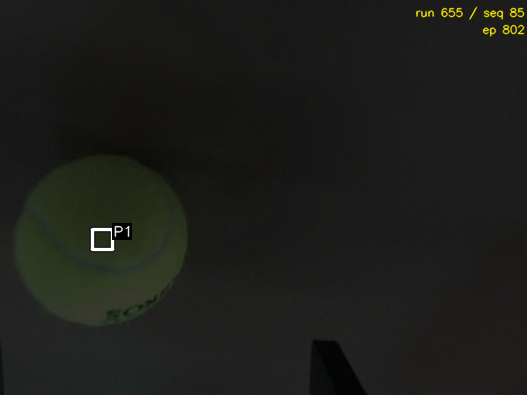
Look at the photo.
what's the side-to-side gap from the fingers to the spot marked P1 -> 2.2 cm to the left
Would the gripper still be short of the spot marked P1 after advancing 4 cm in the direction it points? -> nope
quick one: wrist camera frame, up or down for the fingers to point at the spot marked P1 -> up
